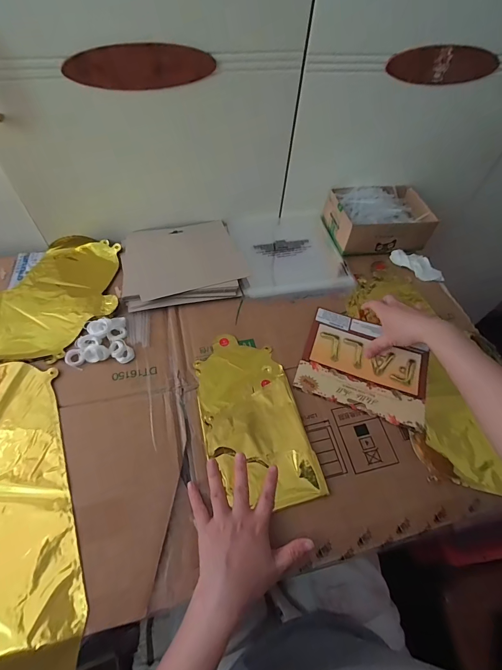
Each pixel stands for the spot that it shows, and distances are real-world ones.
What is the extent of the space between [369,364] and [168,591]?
0.40m

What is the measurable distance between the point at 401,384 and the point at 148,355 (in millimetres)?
394

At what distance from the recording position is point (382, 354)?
53.1cm

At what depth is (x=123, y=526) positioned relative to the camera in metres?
0.38

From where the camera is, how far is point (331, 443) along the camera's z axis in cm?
45.1

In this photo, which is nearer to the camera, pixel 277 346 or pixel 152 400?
pixel 152 400

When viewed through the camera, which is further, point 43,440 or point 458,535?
point 458,535

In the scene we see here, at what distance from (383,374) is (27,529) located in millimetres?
510

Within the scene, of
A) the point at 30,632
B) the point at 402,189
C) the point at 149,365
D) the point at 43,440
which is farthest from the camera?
the point at 402,189

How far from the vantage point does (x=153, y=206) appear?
0.66m

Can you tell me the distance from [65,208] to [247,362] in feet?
1.41

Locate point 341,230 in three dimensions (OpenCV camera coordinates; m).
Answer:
(0.178, -0.205, 0.641)

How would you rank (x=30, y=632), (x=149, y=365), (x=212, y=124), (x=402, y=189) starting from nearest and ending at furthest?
(x=30, y=632)
(x=149, y=365)
(x=212, y=124)
(x=402, y=189)

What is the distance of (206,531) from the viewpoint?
14.55 inches

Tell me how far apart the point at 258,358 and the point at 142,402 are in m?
0.18

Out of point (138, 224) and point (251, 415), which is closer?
point (251, 415)

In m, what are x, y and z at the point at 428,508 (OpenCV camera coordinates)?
(0.227, 0.222, 0.418)

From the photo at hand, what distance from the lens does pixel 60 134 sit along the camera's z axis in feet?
1.77

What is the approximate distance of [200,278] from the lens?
57.2cm

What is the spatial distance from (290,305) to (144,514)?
0.38 meters

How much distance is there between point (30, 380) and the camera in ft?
1.51

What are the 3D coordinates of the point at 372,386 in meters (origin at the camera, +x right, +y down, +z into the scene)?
(0.186, 0.079, 0.502)

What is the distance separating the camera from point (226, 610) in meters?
0.31
